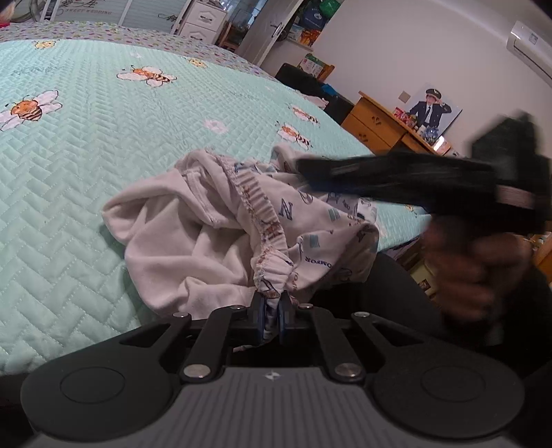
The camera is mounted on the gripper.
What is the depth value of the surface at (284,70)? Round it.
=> about 176 centimetres
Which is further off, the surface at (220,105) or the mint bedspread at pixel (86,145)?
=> the surface at (220,105)
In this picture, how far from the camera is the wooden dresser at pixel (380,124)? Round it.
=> about 146 centimetres
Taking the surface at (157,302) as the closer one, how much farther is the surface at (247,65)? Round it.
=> about 108 centimetres
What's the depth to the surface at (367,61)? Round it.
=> about 190 centimetres
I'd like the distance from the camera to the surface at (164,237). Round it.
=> about 15 centimetres
